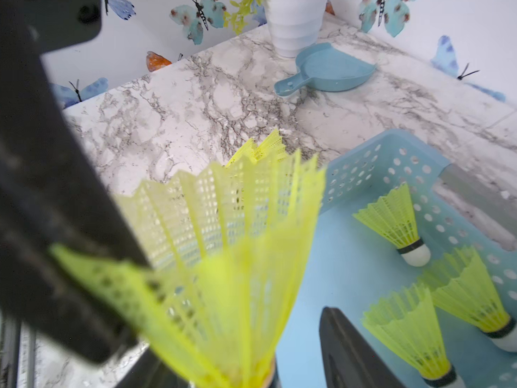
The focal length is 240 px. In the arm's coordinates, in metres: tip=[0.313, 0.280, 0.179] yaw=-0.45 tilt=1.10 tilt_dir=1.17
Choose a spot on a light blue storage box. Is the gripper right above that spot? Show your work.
Light blue storage box: at (356, 269)
Where the gripper would land: (270, 356)
Gap right in the picture ≈ 0.099 m
Gap up in the picture ≈ 0.075 m
Picture right, in the arm's axes = (cos(yaw), sin(yaw)) = (cos(-0.45), sin(-0.45)) = (0.900, -0.435)
Picture up, in the arm's axes = (-sin(yaw), cos(yaw)) = (0.435, 0.900)
Move = gap right × picture right + gap up × picture up = 0.099 × (0.900, -0.435) + 0.075 × (0.435, 0.900) = (0.122, 0.024) m
Goal = tip + move = (0.313, 0.280) + (0.122, 0.024) = (0.435, 0.304) m
Distance to move = √(0.122² + 0.024²) = 0.124 m
Lined up (within 0.02 m)? 0.124 ≥ 0.02, so no
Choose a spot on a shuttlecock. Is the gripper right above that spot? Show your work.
Shuttlecock: at (457, 280)
Where the gripper would land: (270, 356)
Gap right in the picture ≈ 0.163 m
Gap up in the picture ≈ 0.047 m
Picture right, in the arm's axes = (cos(yaw), sin(yaw)) = (cos(-0.45), sin(-0.45)) = (0.900, -0.435)
Picture up, in the arm's axes = (-sin(yaw), cos(yaw)) = (0.435, 0.900)
Move = gap right × picture right + gap up × picture up = 0.163 × (0.900, -0.435) + 0.047 × (0.435, 0.900) = (0.167, -0.029) m
Goal = tip + move = (0.313, 0.280) + (0.167, -0.029) = (0.480, 0.251) m
Distance to move = √(0.167² + (-0.029)²) = 0.169 m
Lined up (within 0.02 m)? 0.169 ≥ 0.02, so no
